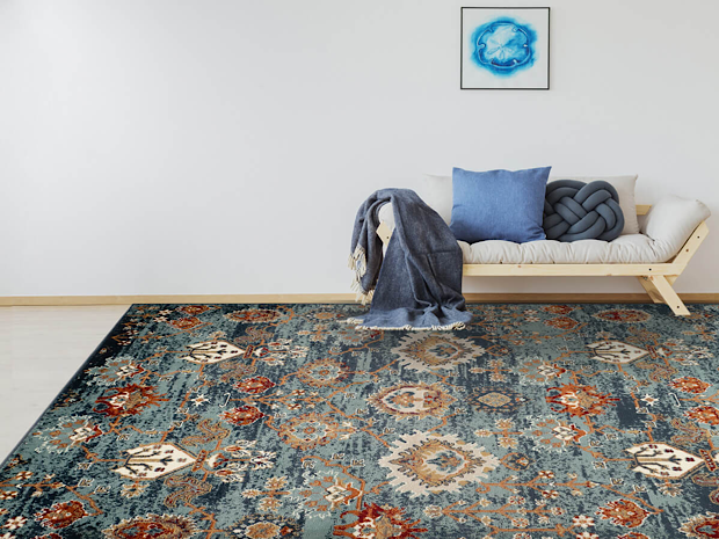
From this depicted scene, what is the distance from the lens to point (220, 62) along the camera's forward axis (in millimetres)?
4469

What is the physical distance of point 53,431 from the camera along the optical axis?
292 cm

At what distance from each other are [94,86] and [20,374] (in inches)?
74.7

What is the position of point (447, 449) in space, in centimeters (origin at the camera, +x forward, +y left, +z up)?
(273, -33, -67)

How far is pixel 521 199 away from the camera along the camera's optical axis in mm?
4156

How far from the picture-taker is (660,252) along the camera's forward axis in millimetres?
3994

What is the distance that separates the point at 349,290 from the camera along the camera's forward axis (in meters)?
4.73

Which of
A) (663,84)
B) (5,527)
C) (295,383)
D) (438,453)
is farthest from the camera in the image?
(663,84)

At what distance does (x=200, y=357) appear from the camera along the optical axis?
3691 millimetres

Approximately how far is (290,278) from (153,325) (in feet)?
3.07

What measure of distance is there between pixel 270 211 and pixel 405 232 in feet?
3.66

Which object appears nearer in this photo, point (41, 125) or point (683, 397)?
point (683, 397)

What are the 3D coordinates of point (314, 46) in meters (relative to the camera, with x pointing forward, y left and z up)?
(4.46, 0.27, 1.36)

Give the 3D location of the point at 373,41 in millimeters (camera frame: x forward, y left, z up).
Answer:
(4449, -88, 1394)

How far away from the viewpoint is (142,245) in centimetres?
468

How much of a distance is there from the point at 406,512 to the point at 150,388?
4.93 feet

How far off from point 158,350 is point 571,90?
2.87 metres

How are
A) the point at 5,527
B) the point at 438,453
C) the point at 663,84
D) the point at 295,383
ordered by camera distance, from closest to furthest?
the point at 5,527 → the point at 438,453 → the point at 295,383 → the point at 663,84

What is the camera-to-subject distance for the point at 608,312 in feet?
14.2

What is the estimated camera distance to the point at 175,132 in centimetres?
455

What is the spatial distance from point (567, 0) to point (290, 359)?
271 centimetres

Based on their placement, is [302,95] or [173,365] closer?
[173,365]
